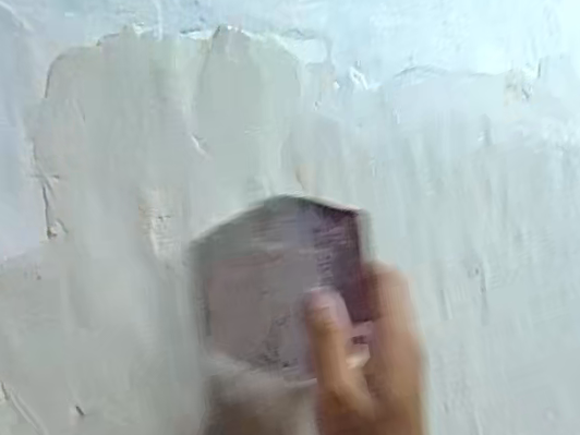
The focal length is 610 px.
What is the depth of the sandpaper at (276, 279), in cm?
33.9
